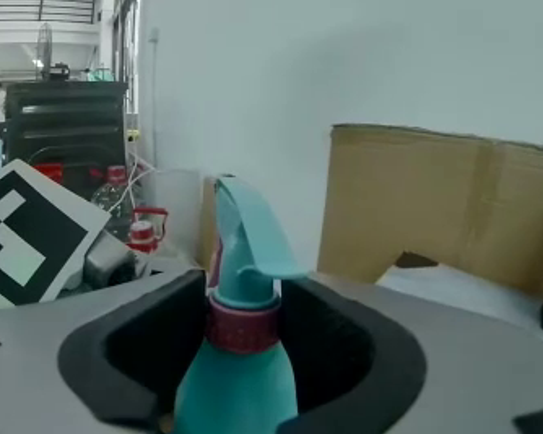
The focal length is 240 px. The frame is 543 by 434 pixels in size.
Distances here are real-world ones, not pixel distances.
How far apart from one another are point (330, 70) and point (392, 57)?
141mm

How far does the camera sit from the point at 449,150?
34.6cm

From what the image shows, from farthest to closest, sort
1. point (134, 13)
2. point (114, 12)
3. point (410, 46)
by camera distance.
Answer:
point (114, 12), point (134, 13), point (410, 46)

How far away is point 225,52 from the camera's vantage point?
707mm

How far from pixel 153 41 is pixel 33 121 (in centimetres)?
98.7

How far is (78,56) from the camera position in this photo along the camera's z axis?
12.426 feet

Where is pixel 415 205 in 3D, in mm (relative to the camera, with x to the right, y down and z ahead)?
(253, -10, 414)

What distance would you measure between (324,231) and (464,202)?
0.309 m

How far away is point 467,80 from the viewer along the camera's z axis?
11.88 inches

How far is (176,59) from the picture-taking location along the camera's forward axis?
1.003 meters

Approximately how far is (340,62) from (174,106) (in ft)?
3.178

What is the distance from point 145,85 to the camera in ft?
4.662

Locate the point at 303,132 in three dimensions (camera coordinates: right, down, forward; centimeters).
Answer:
(8.1, -20.3, 57.5)

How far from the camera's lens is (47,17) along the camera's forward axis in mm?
2882

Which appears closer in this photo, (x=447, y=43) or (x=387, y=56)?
(x=447, y=43)

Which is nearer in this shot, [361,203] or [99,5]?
[361,203]

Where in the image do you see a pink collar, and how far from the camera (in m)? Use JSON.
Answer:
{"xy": [246, 325], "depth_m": 0.104}

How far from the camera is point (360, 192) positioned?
495mm
